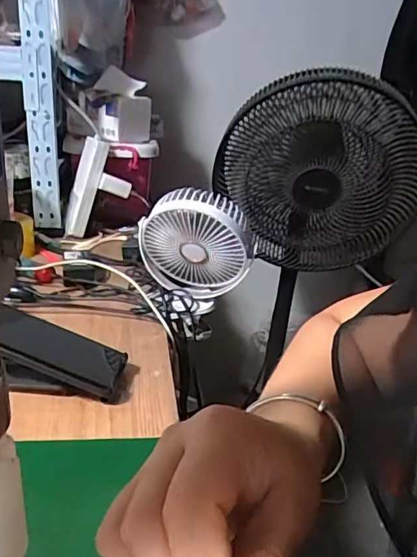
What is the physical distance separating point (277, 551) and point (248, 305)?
134.9 centimetres

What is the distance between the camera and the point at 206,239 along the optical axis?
67.5cm

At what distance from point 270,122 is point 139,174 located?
11.14 inches

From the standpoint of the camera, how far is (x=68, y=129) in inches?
45.30

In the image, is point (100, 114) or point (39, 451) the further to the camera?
point (100, 114)

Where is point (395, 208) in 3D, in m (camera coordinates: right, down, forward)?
(0.368, -0.137, 1.032)

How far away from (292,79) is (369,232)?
341 millimetres

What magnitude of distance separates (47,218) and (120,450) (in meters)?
0.614

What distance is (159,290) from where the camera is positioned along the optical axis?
0.719 meters

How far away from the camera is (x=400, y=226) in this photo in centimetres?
106.7

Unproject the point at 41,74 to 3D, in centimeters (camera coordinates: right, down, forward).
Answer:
(-28.8, -34.9, 89.1)

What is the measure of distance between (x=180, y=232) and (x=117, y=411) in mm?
267

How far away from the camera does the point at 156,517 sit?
0.153m

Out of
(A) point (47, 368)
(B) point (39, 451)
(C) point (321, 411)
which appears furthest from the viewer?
(A) point (47, 368)

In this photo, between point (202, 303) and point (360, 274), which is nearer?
point (202, 303)

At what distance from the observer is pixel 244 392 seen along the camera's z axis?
180.6cm

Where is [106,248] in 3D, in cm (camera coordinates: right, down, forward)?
(-18.2, -5.3, 90.8)

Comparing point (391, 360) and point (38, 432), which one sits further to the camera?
point (38, 432)

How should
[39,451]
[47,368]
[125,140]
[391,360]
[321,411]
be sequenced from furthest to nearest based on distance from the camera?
[125,140]
[47,368]
[39,451]
[391,360]
[321,411]

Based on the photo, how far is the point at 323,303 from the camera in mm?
1653

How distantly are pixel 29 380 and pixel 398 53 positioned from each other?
47.60 inches

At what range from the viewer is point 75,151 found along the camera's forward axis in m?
1.055

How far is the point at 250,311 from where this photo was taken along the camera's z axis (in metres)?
1.527
